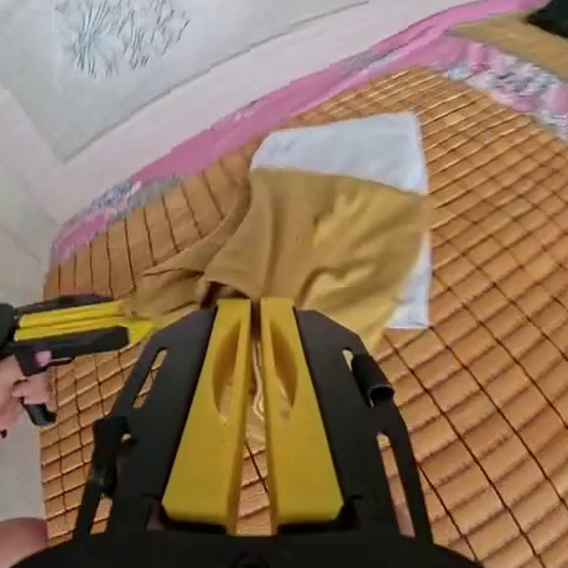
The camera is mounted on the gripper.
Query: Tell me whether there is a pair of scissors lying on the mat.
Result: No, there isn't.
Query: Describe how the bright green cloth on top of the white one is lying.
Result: The cloth on top of the white one is mustard yellow or tan, not green, and it lies loosely draped and wrinkled.
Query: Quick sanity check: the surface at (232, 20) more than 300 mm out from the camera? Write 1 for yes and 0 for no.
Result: 1
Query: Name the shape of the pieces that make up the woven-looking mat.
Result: Small rectangles
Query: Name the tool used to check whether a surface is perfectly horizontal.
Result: A spirit level
